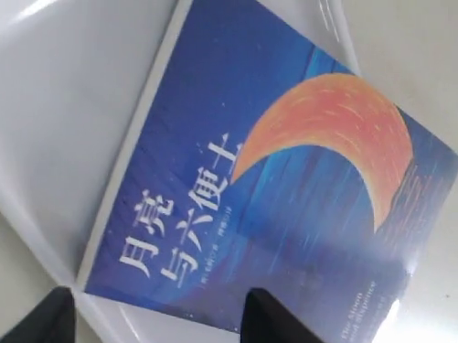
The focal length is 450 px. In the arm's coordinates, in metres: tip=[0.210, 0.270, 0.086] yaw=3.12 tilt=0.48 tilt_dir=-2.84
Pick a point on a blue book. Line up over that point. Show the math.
Blue book: pixel (271, 173)
Where the gripper would land: (76, 238)
Offset right in the picture ≈ 0.100 m
Offset up in the picture ≈ 0.024 m
Picture right, in the arm's axes = (cos(yaw), sin(yaw)) = (cos(3.12), sin(3.12)) = (-1.000, 0.022)
Picture up, in the arm's axes = (-sin(yaw), cos(yaw)) = (-0.022, -1.000)
Move = offset right × picture right + offset up × picture up = 0.100 × (-1.000, 0.022) + 0.024 × (-0.022, -1.000) = (-0.101, -0.022) m
Target = tip + move = (0.210, 0.270) + (-0.101, -0.022) = (0.109, 0.248) m
Distance to move = √((-0.101)² + (-0.022)²) = 0.103 m
Lined up to begin with (within 0.02 m)? 0.103 ≥ 0.02, so no
